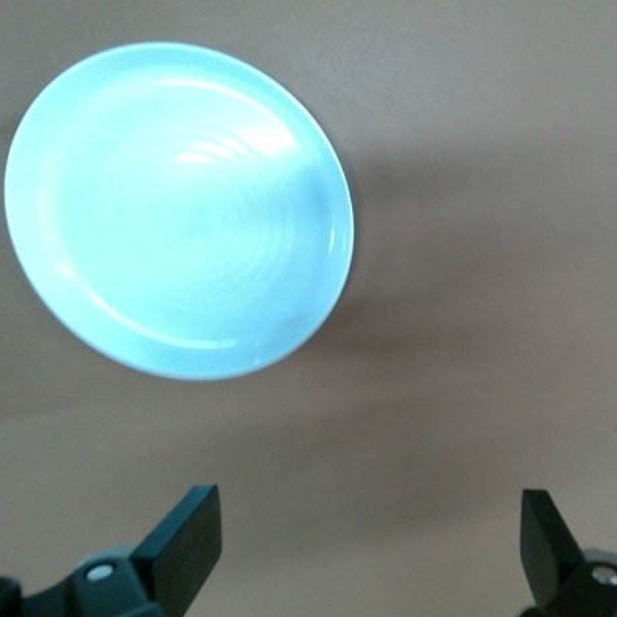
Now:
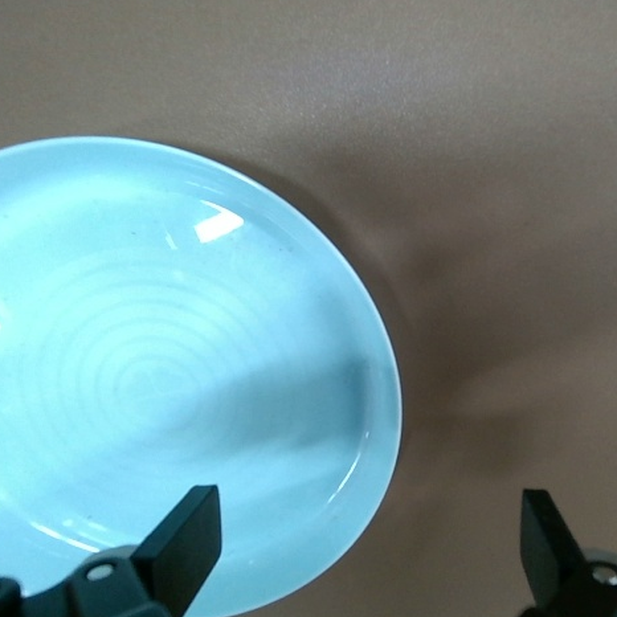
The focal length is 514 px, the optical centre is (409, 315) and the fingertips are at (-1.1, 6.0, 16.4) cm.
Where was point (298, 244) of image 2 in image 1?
[303, 138]
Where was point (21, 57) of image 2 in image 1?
out of view
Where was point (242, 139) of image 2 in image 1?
[282, 70]
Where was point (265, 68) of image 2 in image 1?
[304, 30]
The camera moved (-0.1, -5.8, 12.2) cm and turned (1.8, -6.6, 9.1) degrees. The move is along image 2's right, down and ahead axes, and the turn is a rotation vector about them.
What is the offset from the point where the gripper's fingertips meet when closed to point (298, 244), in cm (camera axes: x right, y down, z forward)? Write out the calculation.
Same point in image 1: (303, 138)
Lens distortion: small
Corrected for the turn = (303, 138) rotated by (-1.8, 6.6, -9.1) degrees = (340, 173)
Parallax in y = 173 − 244 = -71 px
Pixels from centre = 173 − 315 = -142 px
Depth = (focal length × move down − pixels from centre × move ahead) / parallax = (514 × (-5.8) − (-142) × 12.2) / (-71) = (-2981.2 − (-1732.4)) / (-71) = -1248.8 / (-71) = 17.6 cm
Right of the camera = (x − centre x) × depth / focal length = (298 − 409) × 17.6 / 514 = -3.8 cm
Down from the camera = (y − centre y) × depth / focal length = (244 − 315) × 17.6 / 514 = -2.4 cm
From the fingertips = (right, down, depth) − fingertips = (-3.8, -2.4, 17.6) − (-1.1, 6.0, 16.4) = (-2.7, -8.4, 1.2) cm
Between the fingers? no
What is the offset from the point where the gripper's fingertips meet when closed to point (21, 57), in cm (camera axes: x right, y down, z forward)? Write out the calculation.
Same point in image 1: out of view, so can't triangulate
Depth ≈ 16.3 cm
Right of the camera ≈ -12.4 cm
Down from the camera ≈ -8.3 cm
From the fingertips = (right, down, depth) − fingertips = (-12.4, -8.3, 16.3) − (-1.1, 6.0, 16.4) = (-11.3, -14.3, -0.1) cm
Between the fingers? no
